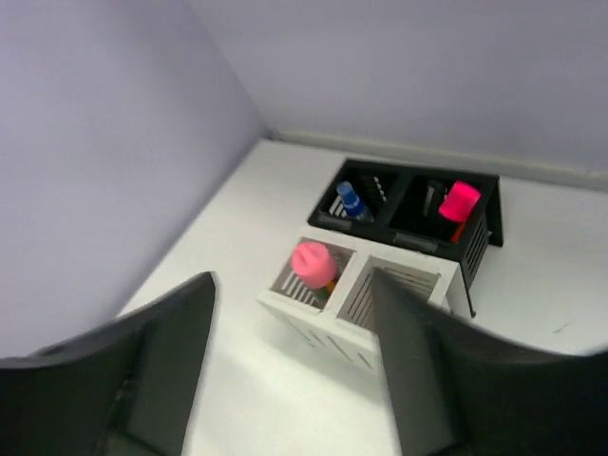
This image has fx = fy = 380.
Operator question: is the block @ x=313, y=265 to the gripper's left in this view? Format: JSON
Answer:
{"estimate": false}
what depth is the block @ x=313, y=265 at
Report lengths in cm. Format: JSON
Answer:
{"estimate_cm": 38.0}
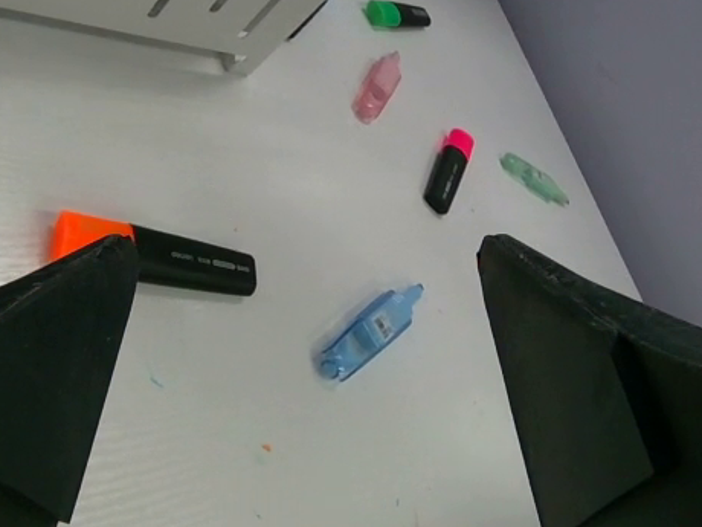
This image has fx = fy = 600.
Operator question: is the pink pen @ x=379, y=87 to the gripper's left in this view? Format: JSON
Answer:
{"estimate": false}
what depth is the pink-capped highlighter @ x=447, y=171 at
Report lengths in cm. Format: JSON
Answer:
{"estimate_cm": 50.9}
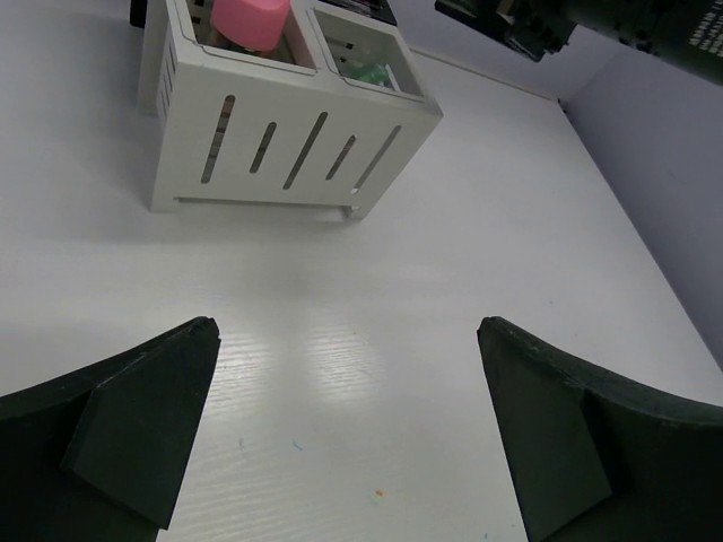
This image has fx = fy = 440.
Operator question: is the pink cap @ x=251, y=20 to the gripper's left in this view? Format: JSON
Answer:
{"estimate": true}
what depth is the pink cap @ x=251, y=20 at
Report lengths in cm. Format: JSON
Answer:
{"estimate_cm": 25.8}
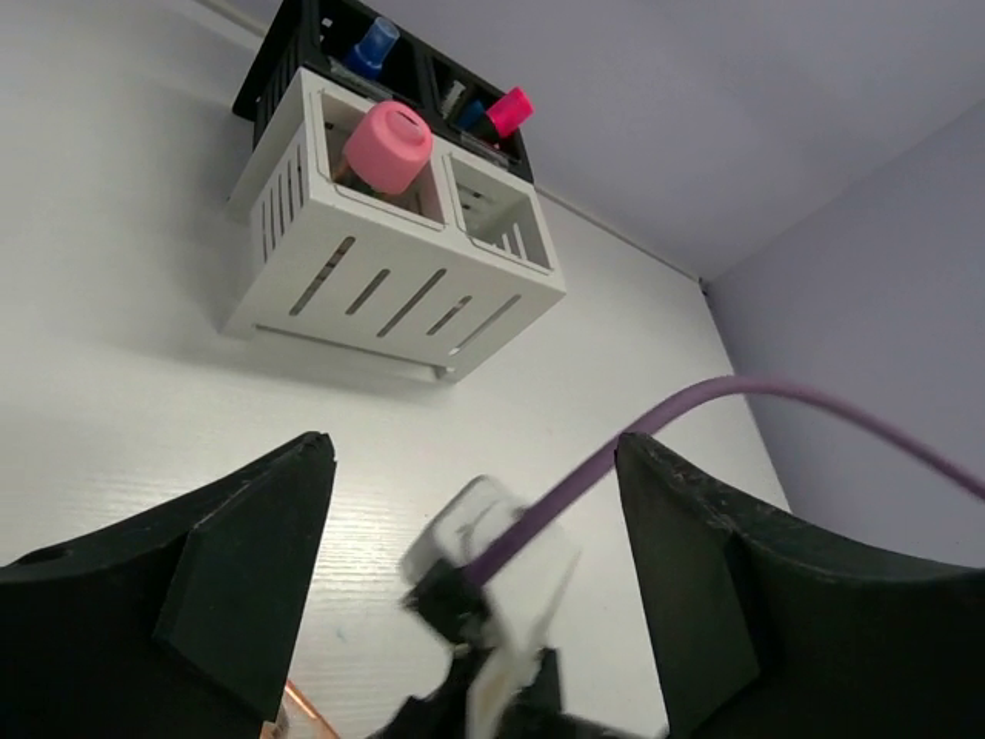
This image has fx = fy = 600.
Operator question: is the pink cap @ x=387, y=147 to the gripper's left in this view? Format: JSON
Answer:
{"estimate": true}
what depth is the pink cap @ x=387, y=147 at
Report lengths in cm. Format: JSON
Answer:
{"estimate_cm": 32.7}
